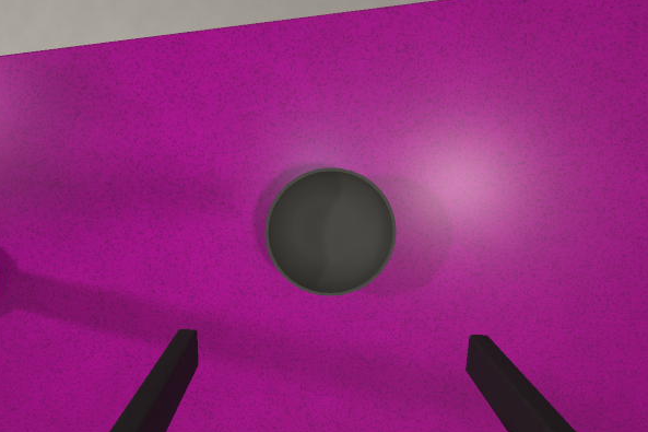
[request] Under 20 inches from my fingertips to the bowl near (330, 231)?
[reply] yes
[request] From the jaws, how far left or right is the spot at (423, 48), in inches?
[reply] 3.9 inches to the right
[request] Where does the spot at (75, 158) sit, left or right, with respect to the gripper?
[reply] left
